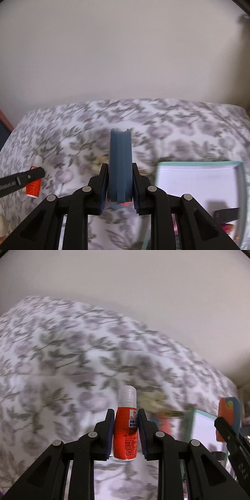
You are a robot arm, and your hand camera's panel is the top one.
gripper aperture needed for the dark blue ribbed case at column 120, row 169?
1.9 centimeters
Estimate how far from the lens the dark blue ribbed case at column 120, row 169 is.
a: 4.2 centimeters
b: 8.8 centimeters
b
